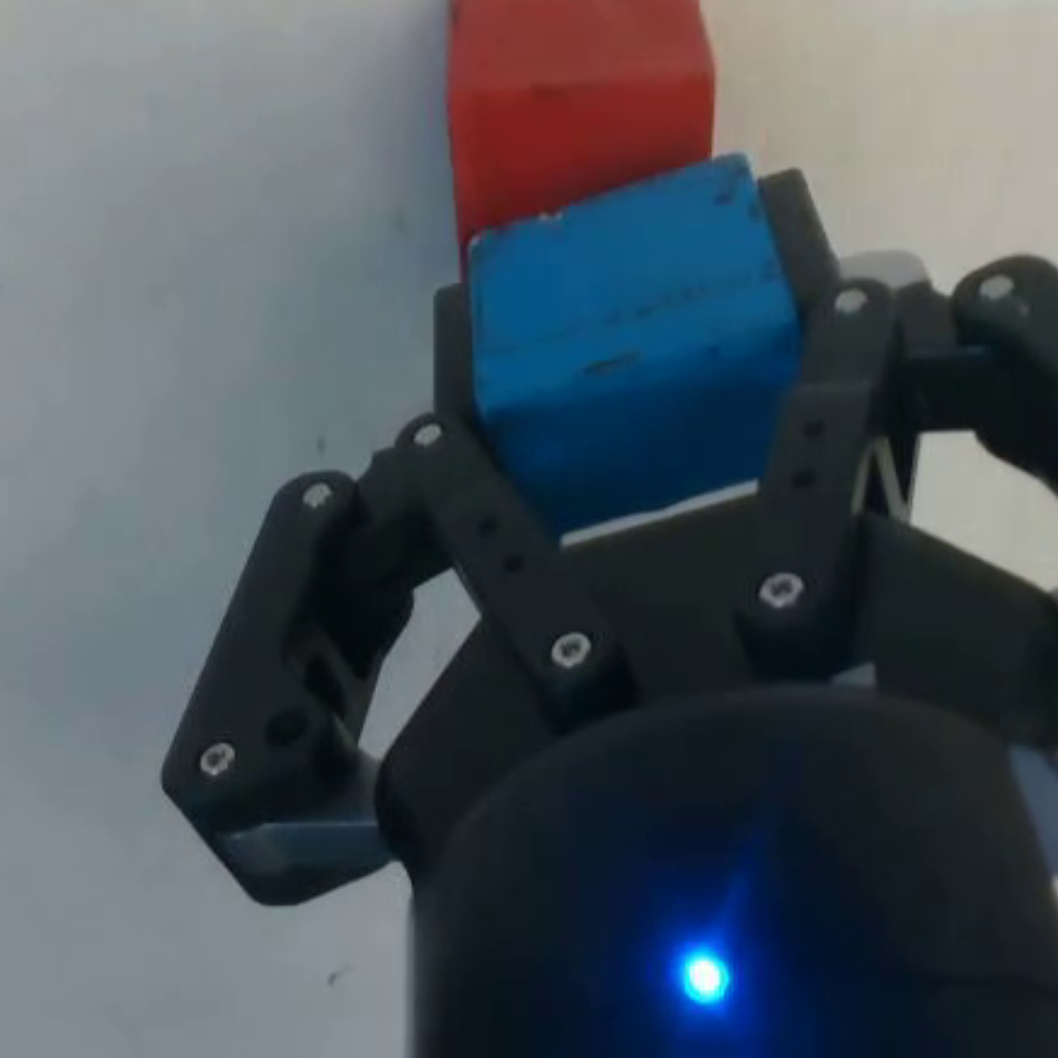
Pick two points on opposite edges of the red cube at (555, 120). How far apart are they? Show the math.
True size ~ 4.8 cm
Endpoints: (450, 128), (713, 109)
Size in pixels = sqrt((713 - 450)**2 + (128 - 109)**2) = 264 px
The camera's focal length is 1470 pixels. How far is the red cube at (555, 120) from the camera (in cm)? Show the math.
Depth = focal length * true size / size in pixels = 1470 * 4.8 / 264 = 26.7 cm
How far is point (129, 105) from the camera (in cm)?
32.0
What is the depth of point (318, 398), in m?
0.37
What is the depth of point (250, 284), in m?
0.35
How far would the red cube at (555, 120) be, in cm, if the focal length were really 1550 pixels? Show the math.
Depth = focal length * true size / size in pixels = 1550 * 4.8 / 264 = 28.2 cm
